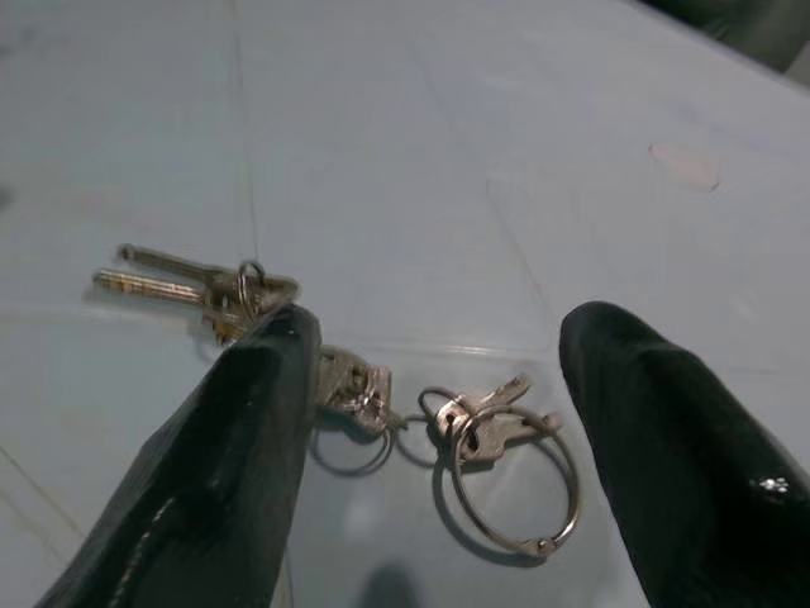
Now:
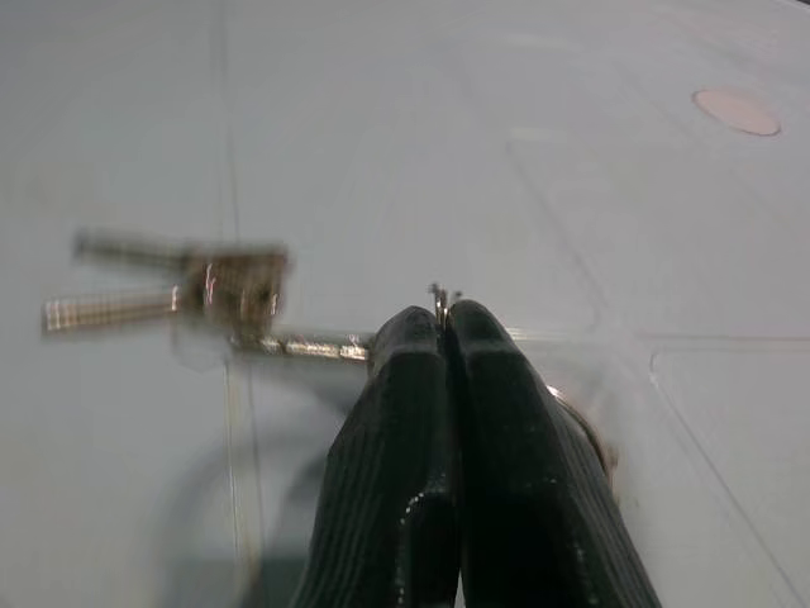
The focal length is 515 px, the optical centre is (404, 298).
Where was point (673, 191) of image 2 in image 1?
[624, 234]
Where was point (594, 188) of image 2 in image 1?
[557, 225]
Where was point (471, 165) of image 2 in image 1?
[455, 196]
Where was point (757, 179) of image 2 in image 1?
[694, 228]
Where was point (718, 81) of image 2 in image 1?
[672, 135]
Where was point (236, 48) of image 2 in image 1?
[252, 66]
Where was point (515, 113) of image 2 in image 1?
[496, 150]
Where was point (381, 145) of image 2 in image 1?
[379, 171]
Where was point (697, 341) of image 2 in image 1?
hidden
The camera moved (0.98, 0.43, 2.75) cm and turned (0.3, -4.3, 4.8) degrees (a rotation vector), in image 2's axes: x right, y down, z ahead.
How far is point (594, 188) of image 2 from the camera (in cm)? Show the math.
Same point in image 1: (557, 225)
Lens distortion: small
Without the rotation = (557, 225) rotated by (-0.3, 4.3, -4.8) degrees = (593, 211)
Parallax in y = 211 − 188 = 23 px
Pixels from centre = 211 − 298 = -87 px
Depth = (focal length × move down − pixels from centre × move ahead) ÷ parallax = (515 × 0.43 − (-87) × 2.75) ÷ 23 = (221.45 − (-239.25)) ÷ 23 = 460.7 ÷ 23 = 20.0 cm
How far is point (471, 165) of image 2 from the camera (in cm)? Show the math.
Same point in image 1: (455, 196)
Lens distortion: small
Without the rotation = (455, 196) rotated by (-0.3, 4.3, -4.8) degrees = (486, 192)
Parallax in y = 192 − 165 = 27 px
Pixels from centre = 192 − 298 = -106 px
Depth = (focal length × move down − pixels from centre × move ahead) ÷ parallax = (515 × 0.43 − (-106) × 2.75) ÷ 27 = (221.45 − (-291.5)) ÷ 27 = 512.95 ÷ 27 = 19.0 cm
